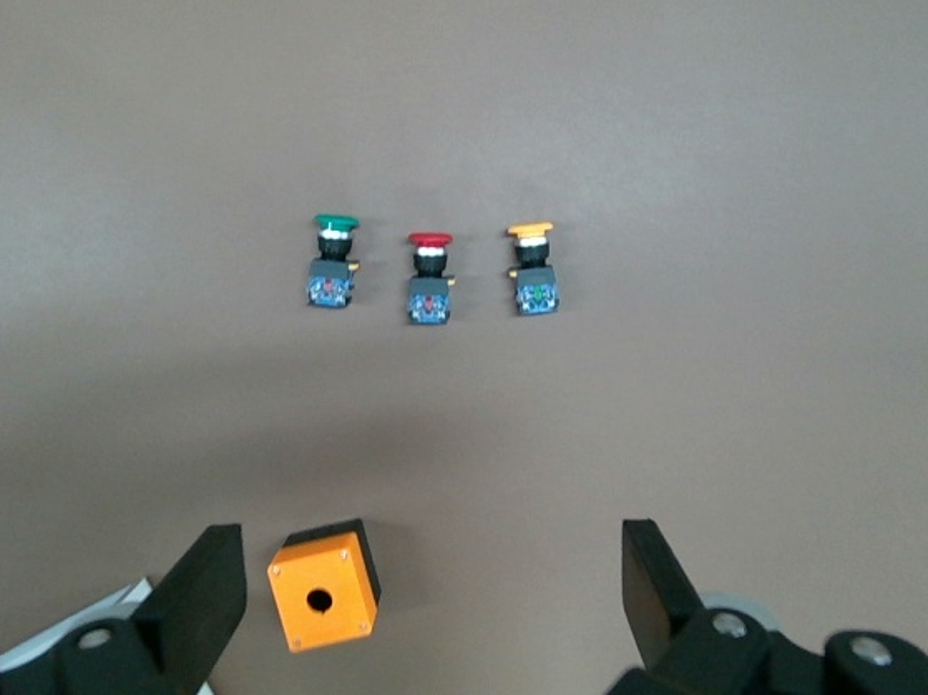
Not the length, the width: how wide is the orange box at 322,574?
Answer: 8.6 cm.
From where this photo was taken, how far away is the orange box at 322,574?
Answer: 53.1 cm.
